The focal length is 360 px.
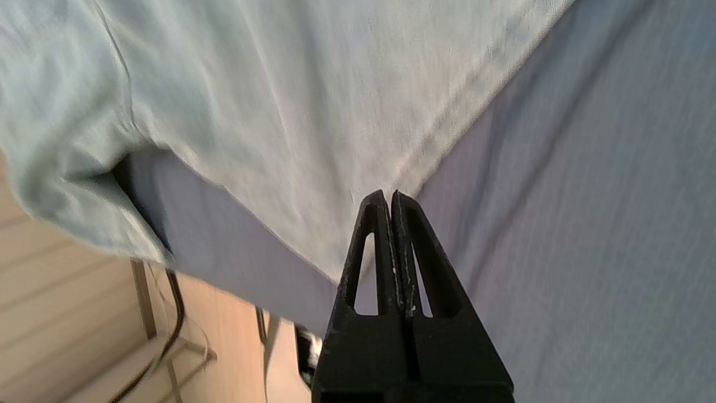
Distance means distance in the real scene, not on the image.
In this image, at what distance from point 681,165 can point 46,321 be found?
1656 mm

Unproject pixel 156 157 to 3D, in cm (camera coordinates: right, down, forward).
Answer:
(-18.7, -4.0, 32.4)

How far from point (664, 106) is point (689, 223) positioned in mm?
61

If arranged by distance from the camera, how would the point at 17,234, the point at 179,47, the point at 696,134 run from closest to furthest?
the point at 696,134
the point at 179,47
the point at 17,234

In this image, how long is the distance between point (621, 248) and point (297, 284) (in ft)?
0.74

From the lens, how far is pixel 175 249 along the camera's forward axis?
0.36m

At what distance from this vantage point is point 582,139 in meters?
0.18

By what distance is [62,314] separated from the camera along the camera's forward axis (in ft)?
4.04

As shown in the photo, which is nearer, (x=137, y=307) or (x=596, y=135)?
(x=596, y=135)

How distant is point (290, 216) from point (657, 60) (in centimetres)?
22.9

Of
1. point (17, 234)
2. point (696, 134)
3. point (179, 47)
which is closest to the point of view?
point (696, 134)

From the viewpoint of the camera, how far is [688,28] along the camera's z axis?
0.15 meters

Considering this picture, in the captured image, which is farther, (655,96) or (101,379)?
(101,379)

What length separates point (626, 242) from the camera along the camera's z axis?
0.623ft

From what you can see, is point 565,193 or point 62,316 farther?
point 62,316

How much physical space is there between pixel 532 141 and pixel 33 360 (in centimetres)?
165.3

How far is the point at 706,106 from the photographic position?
161 mm

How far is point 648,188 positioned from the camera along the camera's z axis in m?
0.18

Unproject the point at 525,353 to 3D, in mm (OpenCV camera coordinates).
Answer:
(111, 101, 234)

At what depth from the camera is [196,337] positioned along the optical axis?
4.637 feet

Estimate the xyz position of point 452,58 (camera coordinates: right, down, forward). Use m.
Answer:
(0.051, -0.079, 0.195)

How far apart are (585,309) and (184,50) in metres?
0.32

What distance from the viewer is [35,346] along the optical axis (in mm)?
1176
